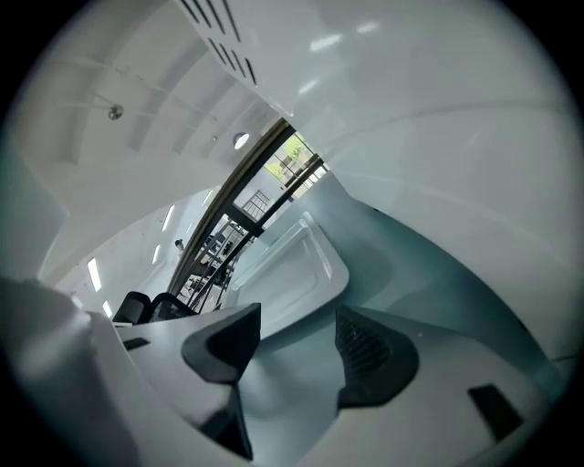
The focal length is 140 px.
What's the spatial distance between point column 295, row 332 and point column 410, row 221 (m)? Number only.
0.163
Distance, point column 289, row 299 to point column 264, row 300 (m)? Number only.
0.072
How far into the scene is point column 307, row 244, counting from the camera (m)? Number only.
0.245
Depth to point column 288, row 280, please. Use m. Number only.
0.217
